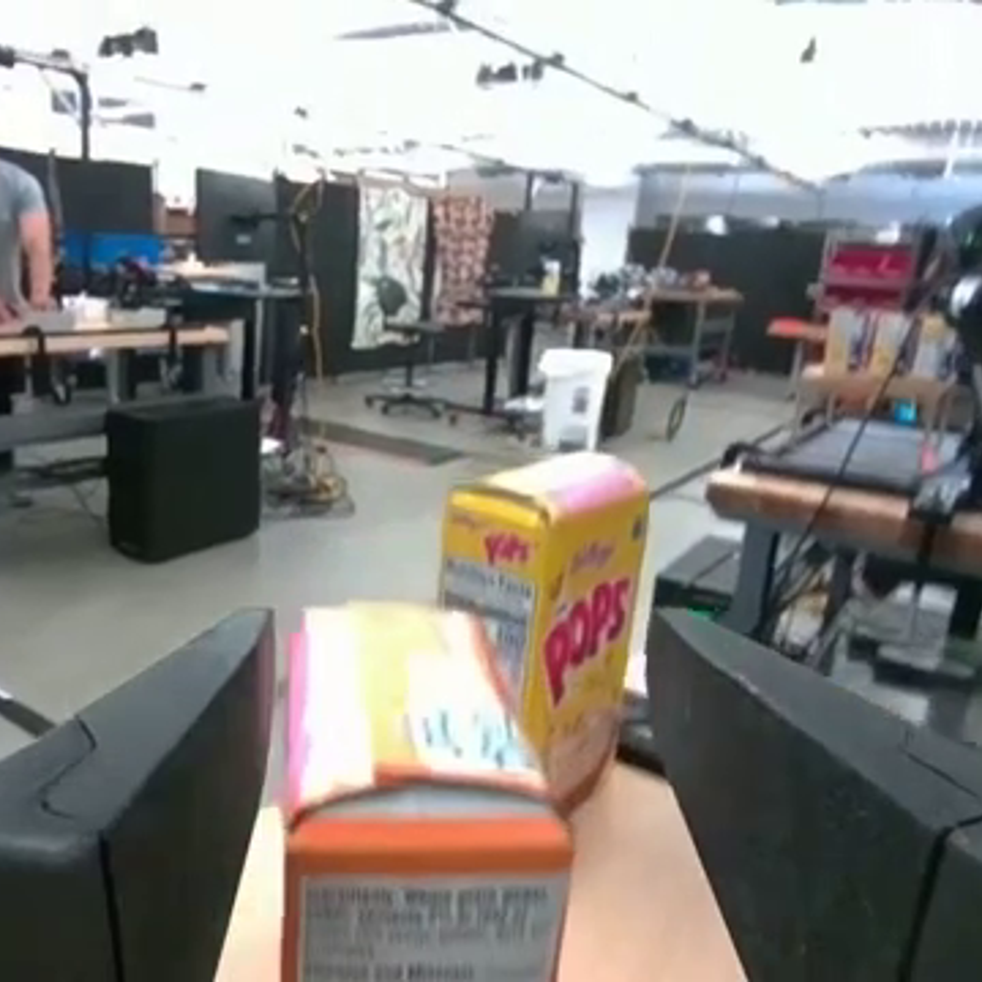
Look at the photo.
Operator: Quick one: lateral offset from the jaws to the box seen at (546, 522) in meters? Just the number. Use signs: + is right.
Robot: 0.036
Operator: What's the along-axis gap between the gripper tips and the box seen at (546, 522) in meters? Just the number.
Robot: 0.153
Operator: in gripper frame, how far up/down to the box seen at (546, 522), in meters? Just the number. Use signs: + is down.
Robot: 0.043
